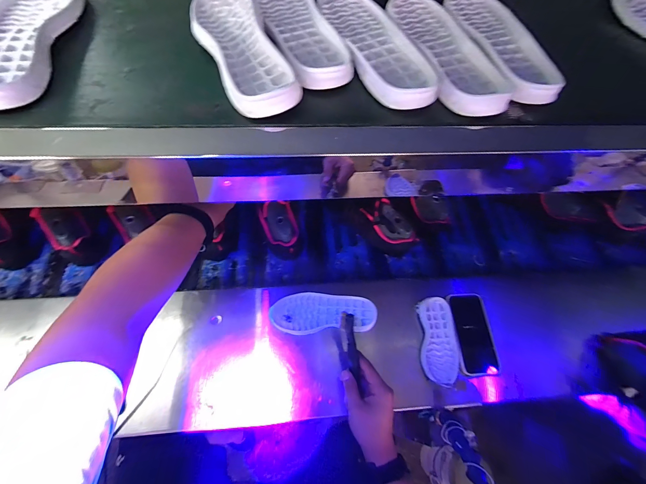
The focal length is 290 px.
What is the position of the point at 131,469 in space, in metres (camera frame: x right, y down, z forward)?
(-0.401, 0.477, 0.609)

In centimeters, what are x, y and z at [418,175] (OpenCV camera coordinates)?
(24.6, -17.2, 75.0)

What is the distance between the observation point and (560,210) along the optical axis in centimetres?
72.5

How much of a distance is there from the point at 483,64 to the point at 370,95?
0.169 m

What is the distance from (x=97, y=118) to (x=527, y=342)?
1301 millimetres

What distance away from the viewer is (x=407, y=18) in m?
0.458

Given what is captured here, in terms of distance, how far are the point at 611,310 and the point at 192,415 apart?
1029 millimetres

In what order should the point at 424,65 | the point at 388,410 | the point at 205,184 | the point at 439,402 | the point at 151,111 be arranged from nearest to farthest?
1. the point at 151,111
2. the point at 424,65
3. the point at 388,410
4. the point at 439,402
5. the point at 205,184

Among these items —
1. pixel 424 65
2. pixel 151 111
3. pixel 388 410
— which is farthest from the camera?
pixel 388 410

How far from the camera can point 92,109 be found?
1.124 ft

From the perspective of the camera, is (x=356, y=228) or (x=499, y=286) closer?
(x=356, y=228)

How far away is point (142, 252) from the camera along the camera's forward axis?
14.17 inches

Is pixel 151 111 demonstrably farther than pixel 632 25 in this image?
No

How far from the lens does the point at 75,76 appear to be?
36.8cm

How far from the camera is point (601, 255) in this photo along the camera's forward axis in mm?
785

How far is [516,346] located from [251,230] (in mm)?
1046

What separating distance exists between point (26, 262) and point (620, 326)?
1446 mm

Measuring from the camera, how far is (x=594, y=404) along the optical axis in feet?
2.323

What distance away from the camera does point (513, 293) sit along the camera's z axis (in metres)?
1.085

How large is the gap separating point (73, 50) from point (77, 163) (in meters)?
0.402

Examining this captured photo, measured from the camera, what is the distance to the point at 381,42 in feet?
1.363

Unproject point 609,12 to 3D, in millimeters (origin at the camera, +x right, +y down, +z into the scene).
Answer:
(521, -417, 528)

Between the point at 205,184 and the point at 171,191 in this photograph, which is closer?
the point at 171,191
